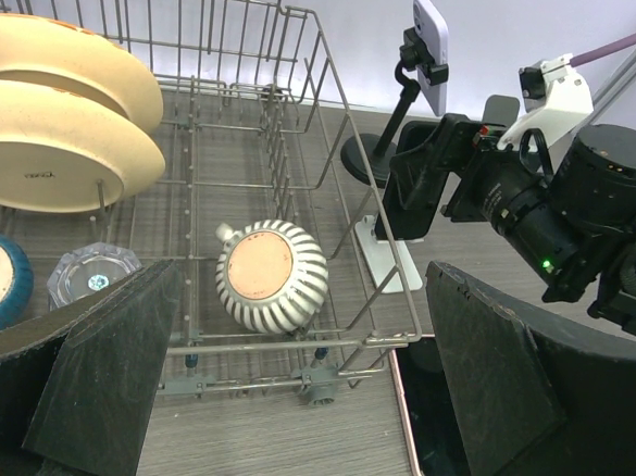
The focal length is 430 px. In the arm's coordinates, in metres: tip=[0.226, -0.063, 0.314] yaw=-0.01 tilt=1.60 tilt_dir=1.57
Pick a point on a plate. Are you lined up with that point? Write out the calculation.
Plate: pixel (41, 145)
Spot straight below the gripper: (217, 461)
Offset right in the picture ≈ -0.170 m
Offset up in the picture ≈ 0.164 m
Picture right, in the arm's axes = (cos(yaw), sin(yaw)) = (cos(-0.01), sin(-0.01)) = (1.000, -0.010)
Picture up, in the arm's axes = (-sin(yaw), cos(yaw)) = (0.010, 1.000)
Move = offset right × picture right + offset up × picture up = -0.170 × (1.000, -0.010) + 0.164 × (0.010, 1.000) = (-0.168, 0.166) m
Target = tip + move = (0.226, -0.063) + (-0.168, 0.166) = (0.058, 0.103) m
Distance to move = √((-0.168)² + 0.166²) = 0.236 m
Lined up (within 0.02 m)? 0.236 ≥ 0.02, so no
